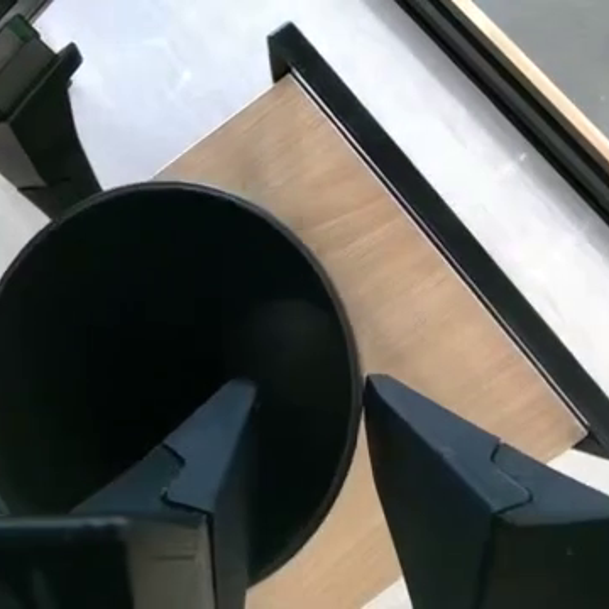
**Question:** distance gripper fingertips→the pale board at pixel (x=369, y=254)? Report lengths in centimeters. Digits only.
**Answer:** 13.1

